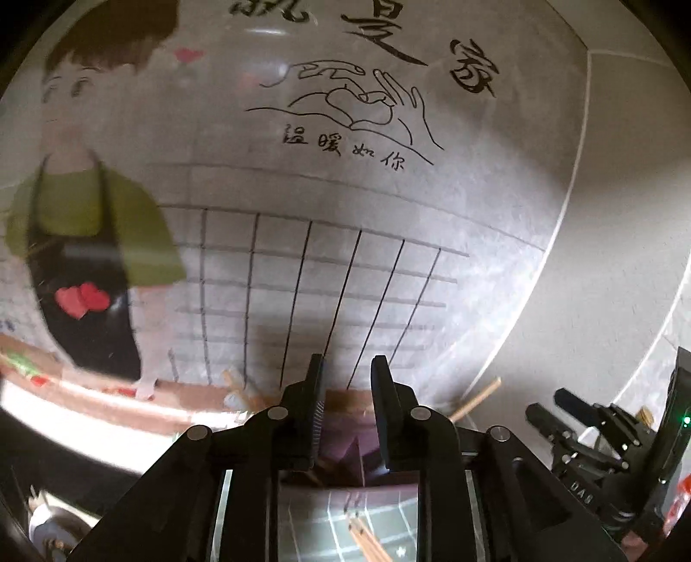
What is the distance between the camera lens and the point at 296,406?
8.5 centimetres

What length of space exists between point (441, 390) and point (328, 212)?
1.040 feet

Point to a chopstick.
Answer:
(475, 400)

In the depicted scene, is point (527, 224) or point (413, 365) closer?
point (527, 224)

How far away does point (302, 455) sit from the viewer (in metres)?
0.065

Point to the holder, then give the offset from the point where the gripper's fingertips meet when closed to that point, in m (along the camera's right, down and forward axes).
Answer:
[346, 437], offset (0.000, 0.131, 0.142)

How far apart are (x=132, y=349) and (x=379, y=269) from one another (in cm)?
26.6

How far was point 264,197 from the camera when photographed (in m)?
0.175

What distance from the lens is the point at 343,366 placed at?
284 mm

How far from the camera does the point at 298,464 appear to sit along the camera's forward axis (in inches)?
2.54

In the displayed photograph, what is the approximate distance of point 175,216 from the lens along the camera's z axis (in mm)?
162

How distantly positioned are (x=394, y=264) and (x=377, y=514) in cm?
31.8

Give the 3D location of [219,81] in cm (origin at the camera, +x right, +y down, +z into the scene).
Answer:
(-8.5, -14.1, 12.1)

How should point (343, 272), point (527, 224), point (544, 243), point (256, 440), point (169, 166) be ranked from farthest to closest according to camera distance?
1. point (544, 243)
2. point (527, 224)
3. point (343, 272)
4. point (169, 166)
5. point (256, 440)

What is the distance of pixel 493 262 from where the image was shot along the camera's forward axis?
261mm

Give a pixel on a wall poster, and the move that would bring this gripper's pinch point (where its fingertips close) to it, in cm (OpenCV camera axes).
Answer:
(328, 130), offset (-1.2, -14.7, 2.9)

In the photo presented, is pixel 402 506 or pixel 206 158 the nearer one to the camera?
pixel 206 158

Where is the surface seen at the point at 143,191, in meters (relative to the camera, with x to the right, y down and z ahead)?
(-0.150, -0.075, 0.143)

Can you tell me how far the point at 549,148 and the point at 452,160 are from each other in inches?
5.86

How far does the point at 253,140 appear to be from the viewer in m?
0.151
